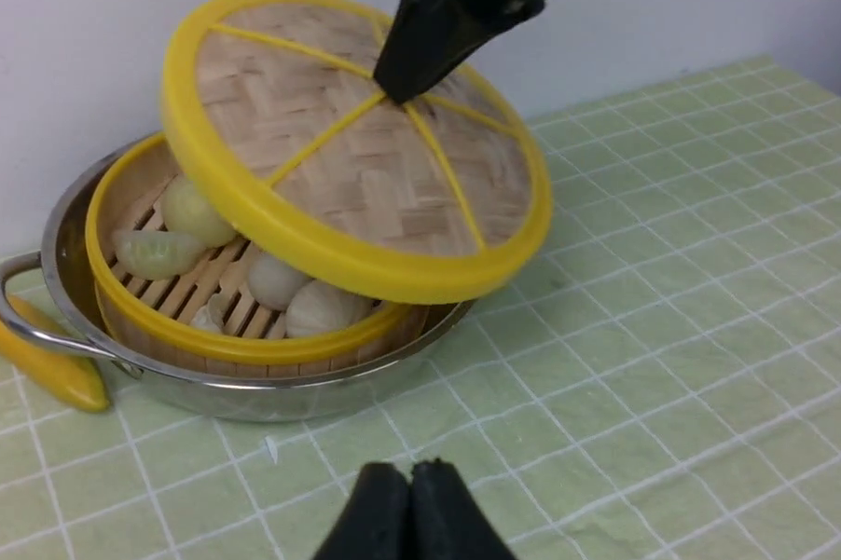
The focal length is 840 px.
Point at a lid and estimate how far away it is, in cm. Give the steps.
Location: (384, 192)
Edge pixels: (173, 35), (526, 260)
Size in the image = √((526 − 173)² + (260 − 35)²) = 419 px
Physical size ≈ 19.9 cm
Depth = focal length × physical size ÷ size in the image = 840 × 19.9 ÷ 419 = 39.9 cm
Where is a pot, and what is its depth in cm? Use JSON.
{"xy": [285, 399], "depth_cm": 45.8}
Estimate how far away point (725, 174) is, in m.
0.763
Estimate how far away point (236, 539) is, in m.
0.441
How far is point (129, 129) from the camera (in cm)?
58.4
